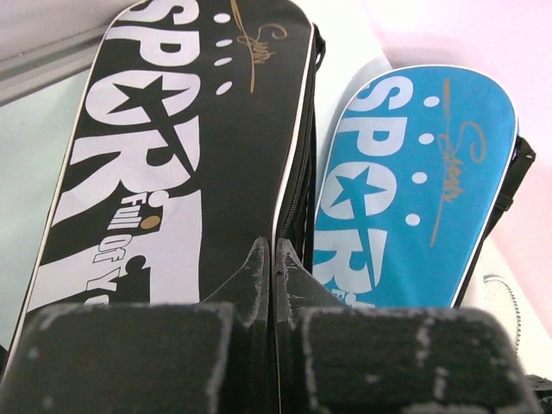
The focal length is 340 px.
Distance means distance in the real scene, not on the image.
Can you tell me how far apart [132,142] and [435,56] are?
556 mm

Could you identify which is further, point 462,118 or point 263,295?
point 462,118

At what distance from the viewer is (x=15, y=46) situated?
324 millimetres

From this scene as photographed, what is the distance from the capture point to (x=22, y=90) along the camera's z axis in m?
0.320

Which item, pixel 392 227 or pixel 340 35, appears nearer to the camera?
pixel 392 227

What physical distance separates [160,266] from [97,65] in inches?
8.67

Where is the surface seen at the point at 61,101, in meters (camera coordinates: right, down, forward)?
(-0.212, -0.103, 0.334)

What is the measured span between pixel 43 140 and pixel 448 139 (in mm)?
406

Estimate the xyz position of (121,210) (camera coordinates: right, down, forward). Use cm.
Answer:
(-10.9, 0.3, 23.7)

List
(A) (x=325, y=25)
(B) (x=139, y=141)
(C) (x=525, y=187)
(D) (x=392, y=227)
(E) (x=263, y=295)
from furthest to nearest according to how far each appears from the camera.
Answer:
(C) (x=525, y=187) > (A) (x=325, y=25) > (D) (x=392, y=227) > (B) (x=139, y=141) > (E) (x=263, y=295)

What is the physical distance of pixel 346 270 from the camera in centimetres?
34.4

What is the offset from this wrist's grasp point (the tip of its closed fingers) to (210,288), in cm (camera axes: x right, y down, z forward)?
(-3.5, 2.9, 4.4)

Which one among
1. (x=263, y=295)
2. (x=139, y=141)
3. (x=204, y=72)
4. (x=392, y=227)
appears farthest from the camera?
(x=392, y=227)

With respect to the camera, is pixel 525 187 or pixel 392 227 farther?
pixel 525 187

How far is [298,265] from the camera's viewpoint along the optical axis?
113 millimetres

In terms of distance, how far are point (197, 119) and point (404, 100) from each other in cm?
26.5

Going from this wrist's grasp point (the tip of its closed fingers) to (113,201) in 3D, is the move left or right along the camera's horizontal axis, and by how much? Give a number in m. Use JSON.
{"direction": "left", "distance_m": 0.114}

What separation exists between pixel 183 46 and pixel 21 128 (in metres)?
0.169

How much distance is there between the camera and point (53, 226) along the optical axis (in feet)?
0.780

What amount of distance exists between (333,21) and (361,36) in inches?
2.62

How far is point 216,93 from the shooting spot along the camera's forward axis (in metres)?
0.289

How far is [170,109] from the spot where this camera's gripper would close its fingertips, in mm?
190

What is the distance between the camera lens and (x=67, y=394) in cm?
3.0

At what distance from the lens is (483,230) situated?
0.305 meters

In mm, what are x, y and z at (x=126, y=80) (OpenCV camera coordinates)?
(-135, -113, 305)

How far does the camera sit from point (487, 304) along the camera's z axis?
666 mm

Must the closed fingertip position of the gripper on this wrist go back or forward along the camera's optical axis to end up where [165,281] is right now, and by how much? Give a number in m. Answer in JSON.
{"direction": "forward", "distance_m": 0.055}
